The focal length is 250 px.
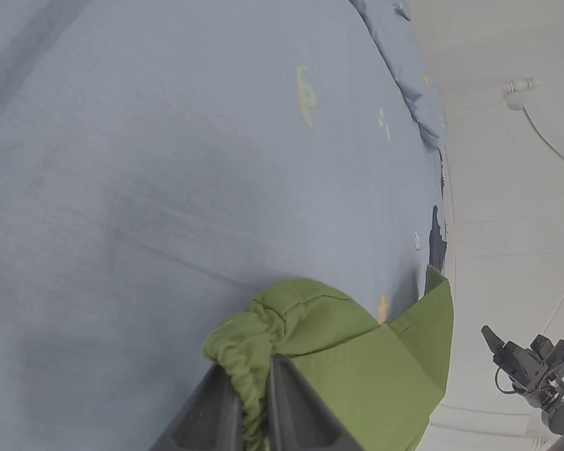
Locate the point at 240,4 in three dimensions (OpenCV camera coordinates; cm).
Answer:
(-2.2, -13.7, 11.9)

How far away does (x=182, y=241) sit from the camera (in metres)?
0.09

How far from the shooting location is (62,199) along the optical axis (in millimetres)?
54

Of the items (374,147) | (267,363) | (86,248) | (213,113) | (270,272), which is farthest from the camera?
(374,147)

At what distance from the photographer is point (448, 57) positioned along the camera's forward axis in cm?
116.2

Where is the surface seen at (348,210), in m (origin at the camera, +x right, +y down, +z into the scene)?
(0.053, -0.012, 0.195)

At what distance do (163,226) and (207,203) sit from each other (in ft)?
0.07

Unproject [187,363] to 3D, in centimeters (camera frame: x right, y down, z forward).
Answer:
(-3.5, 5.3, 8.2)

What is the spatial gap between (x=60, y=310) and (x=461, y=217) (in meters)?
1.12

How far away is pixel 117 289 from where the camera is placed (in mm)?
65

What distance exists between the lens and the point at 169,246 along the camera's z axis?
81 millimetres

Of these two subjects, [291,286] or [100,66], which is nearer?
[100,66]

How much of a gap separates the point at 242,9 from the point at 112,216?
144 mm

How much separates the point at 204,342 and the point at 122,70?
0.11 metres

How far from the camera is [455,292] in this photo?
792mm

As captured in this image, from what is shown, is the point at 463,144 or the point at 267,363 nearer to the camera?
the point at 267,363

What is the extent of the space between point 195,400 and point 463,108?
1.41 metres

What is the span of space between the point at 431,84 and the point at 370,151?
511 mm

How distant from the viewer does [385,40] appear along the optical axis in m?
0.40

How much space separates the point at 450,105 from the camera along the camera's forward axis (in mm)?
1012

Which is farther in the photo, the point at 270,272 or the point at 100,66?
the point at 270,272

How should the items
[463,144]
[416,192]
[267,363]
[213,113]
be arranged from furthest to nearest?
[463,144] → [416,192] → [213,113] → [267,363]

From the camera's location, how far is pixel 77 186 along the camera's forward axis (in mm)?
57
